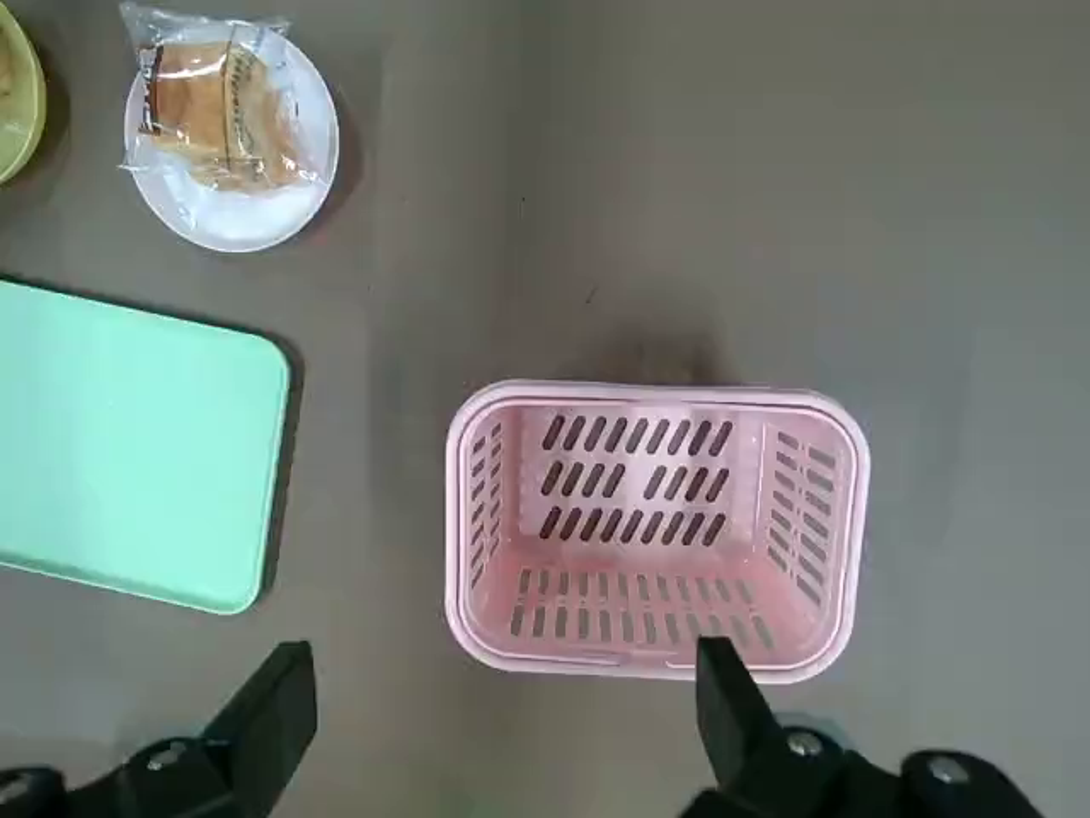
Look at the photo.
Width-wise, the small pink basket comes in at 27.5 cm.
